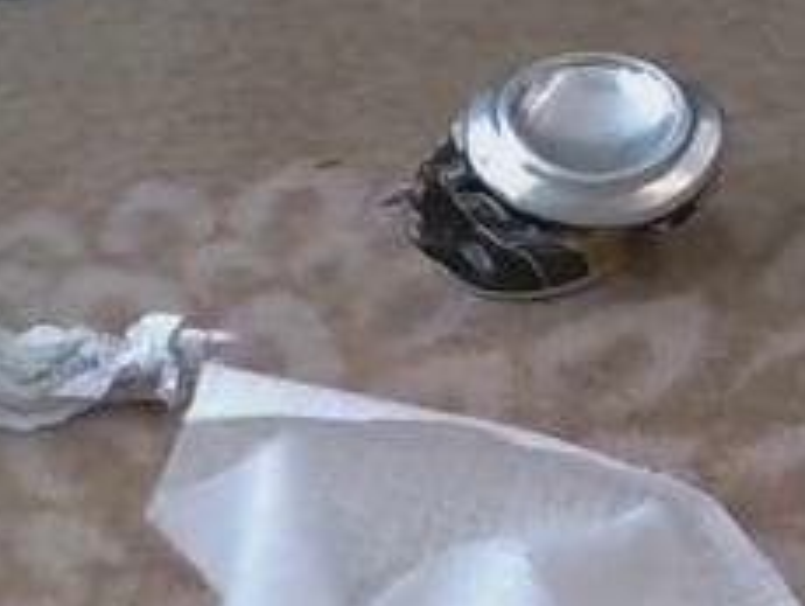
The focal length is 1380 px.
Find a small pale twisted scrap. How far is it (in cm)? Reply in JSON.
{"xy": [43, 355], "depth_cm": 32.7}
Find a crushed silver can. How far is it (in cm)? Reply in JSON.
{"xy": [565, 173], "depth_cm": 33.7}
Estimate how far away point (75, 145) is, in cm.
47.1
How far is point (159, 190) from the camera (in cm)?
43.4
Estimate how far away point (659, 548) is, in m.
0.225
